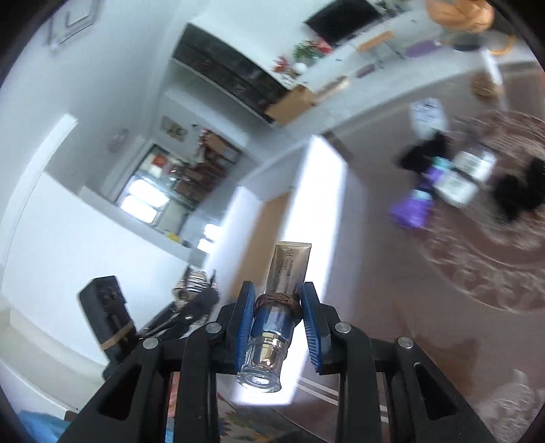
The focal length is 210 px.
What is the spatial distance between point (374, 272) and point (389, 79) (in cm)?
209.9

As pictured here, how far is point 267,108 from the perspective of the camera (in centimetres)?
306.0

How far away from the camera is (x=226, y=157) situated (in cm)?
413.9

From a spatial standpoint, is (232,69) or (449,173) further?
(232,69)

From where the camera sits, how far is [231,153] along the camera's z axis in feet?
13.57

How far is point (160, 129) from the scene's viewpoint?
13.259ft

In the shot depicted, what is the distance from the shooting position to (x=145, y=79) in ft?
7.89

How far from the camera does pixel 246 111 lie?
3649 millimetres

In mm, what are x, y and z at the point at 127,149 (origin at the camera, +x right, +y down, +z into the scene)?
(-3543, -2014, 3787)

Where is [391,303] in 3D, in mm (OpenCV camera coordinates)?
(141, 85, 220)

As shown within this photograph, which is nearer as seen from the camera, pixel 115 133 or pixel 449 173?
pixel 449 173

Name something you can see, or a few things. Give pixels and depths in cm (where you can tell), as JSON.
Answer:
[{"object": "bow", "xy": [194, 283]}, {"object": "gold cosmetic tube", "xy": [288, 269], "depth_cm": 12.5}]

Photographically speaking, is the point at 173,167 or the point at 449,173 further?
the point at 173,167

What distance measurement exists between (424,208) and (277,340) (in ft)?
0.82

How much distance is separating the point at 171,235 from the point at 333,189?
14.919ft

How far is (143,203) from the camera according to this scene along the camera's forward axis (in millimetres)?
4168

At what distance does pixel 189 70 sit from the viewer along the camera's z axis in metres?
2.86

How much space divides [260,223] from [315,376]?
0.43 m
